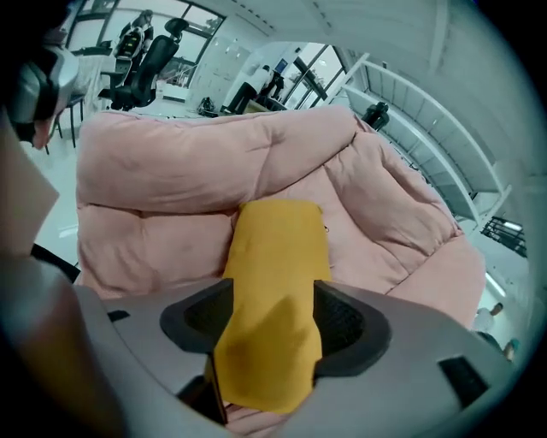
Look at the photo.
The surface at (196,174) is it farther from camera than the surface at (355,121)? Yes or no?
Answer:
no
For my depth test, please say which of the surface at (208,104) and the surface at (332,150) is the farther object. Answer in a sentence.
Answer:
The surface at (208,104) is farther.
Between the surface at (342,197) and the surface at (299,107), which is further from where the shot was taken? Tell me briefly.
Answer:
The surface at (299,107).
